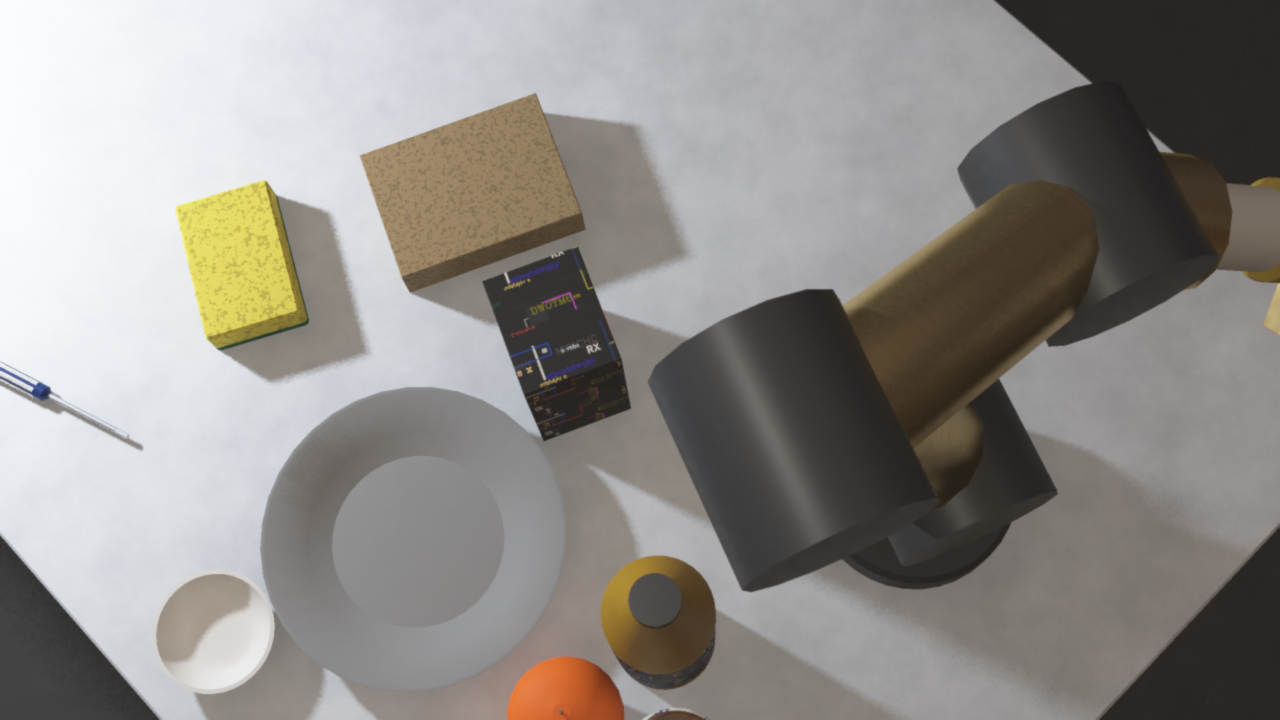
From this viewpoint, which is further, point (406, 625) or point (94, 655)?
point (94, 655)

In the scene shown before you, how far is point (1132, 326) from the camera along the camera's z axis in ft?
3.780

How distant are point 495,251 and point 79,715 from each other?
2.958ft

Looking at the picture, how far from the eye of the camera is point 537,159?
116.9cm

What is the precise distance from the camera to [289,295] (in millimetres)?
1154

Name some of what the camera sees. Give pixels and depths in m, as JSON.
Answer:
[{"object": "plate", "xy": [413, 539], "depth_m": 1.128}, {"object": "box", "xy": [559, 343], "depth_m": 1.034}]

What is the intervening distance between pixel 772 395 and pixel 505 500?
423 mm

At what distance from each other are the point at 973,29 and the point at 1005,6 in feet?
2.514

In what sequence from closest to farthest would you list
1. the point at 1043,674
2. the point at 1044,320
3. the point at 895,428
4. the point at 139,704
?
the point at 895,428 → the point at 1044,320 → the point at 1043,674 → the point at 139,704

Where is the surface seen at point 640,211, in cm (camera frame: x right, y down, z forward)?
(0.0, -10.8, 119.1)

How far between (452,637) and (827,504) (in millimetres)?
446

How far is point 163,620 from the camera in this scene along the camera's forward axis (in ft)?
3.633

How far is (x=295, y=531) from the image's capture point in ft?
3.682

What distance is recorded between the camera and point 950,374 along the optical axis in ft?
2.621

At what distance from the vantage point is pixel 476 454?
3.733 feet

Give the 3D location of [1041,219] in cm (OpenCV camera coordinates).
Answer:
(21.0, -7.3, 85.6)

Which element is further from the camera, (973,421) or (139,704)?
(139,704)

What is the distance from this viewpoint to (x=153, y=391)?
116.9 centimetres
